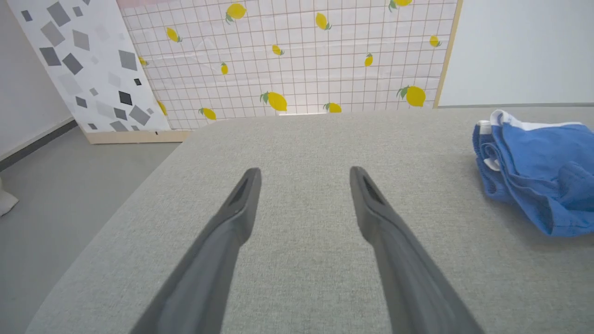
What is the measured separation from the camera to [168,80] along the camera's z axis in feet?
3.33

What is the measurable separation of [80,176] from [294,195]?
1.32 m

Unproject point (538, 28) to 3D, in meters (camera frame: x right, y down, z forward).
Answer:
(1.046, -0.557, 0.904)

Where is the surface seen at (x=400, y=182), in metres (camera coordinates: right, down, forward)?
(0.136, 0.031, 0.293)

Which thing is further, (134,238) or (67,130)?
(67,130)

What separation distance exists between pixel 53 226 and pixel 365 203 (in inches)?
48.53

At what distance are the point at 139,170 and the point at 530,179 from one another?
129.9 cm

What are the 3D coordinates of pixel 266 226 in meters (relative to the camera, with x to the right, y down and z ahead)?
(-0.034, 0.079, 0.265)

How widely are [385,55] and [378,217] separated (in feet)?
3.11

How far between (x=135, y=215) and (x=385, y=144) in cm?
38.7

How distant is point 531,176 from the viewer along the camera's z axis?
0.23m

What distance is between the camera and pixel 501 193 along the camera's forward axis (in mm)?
238

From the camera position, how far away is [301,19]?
2.727 feet

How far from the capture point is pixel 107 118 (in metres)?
1.17

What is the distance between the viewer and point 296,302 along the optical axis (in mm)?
201

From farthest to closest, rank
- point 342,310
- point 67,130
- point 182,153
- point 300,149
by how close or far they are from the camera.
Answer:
point 67,130 → point 182,153 → point 300,149 → point 342,310

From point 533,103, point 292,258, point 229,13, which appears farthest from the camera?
point 533,103

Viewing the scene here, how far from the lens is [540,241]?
0.693 ft

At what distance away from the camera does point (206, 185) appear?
33.8 cm

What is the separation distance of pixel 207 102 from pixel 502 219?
1.09 metres

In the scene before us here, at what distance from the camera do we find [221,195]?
31.5 cm

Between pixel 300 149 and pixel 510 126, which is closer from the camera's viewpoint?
pixel 510 126

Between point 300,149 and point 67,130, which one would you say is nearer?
point 300,149
